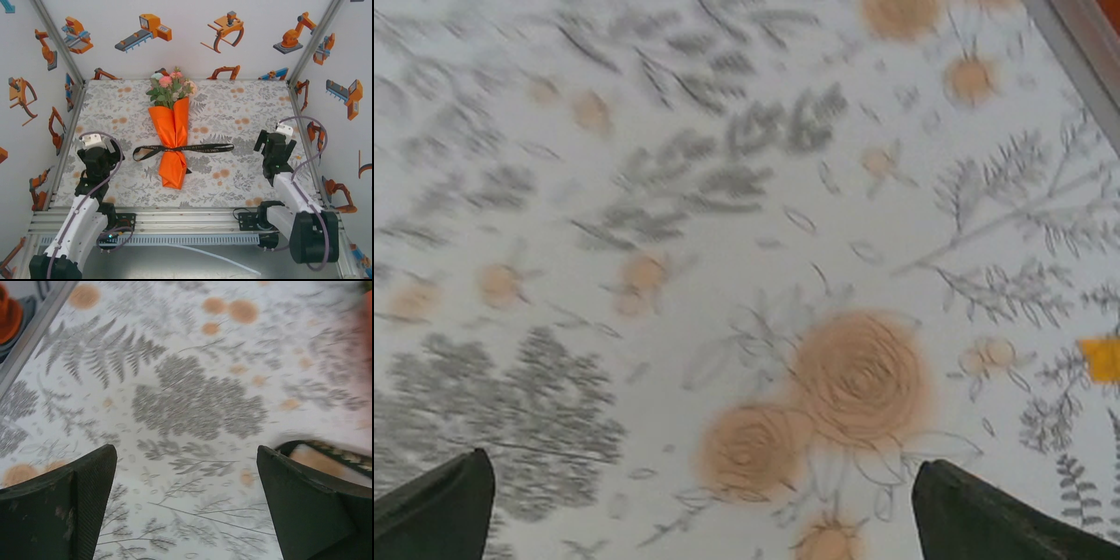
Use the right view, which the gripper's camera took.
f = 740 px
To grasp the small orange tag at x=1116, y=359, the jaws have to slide right.
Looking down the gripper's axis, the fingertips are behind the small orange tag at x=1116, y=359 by 8.0 cm.
